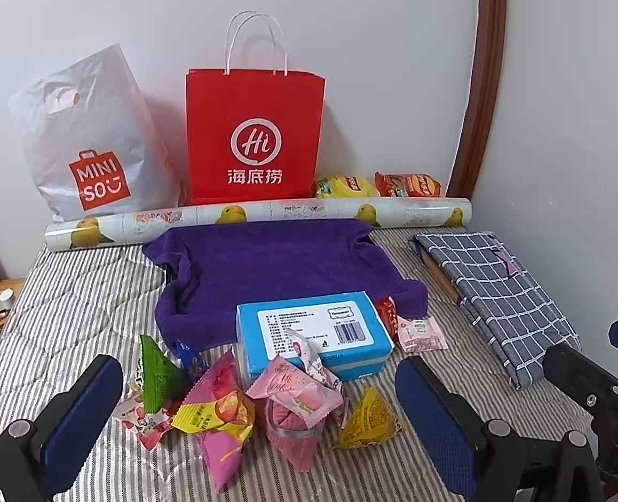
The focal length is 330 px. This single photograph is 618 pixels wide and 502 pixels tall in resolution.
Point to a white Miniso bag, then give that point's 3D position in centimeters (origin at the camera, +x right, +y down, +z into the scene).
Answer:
(89,145), at (-32.1, -16.5, 39.4)

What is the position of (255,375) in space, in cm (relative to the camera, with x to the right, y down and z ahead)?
(-4.8, 11.6, 28.9)

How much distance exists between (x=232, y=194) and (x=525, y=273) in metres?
0.59

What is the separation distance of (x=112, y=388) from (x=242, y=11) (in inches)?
25.14

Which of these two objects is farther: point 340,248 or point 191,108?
point 340,248

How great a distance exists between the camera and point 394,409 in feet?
1.07

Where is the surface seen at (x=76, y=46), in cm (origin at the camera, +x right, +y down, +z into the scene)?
(-41.1, -39.6, 40.6)

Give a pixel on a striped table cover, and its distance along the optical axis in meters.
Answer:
(79, 300), 0.378 meters

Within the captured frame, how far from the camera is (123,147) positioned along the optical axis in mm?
418

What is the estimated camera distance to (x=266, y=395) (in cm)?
25.1

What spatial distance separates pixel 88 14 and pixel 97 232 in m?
0.42

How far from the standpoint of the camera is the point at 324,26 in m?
0.55

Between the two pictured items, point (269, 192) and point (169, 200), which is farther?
point (269, 192)

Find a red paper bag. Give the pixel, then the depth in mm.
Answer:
(255,134), 510 mm

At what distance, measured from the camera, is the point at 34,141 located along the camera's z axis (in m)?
0.35

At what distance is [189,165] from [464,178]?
708 mm

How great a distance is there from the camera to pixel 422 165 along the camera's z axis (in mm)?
808

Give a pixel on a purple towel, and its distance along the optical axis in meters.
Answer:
[276,257], 0.519 meters

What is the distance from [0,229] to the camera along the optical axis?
0.52 metres

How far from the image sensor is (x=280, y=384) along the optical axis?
0.847ft

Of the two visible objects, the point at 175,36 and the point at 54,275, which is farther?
the point at 175,36

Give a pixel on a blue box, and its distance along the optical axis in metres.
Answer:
(314, 329), 0.334 metres
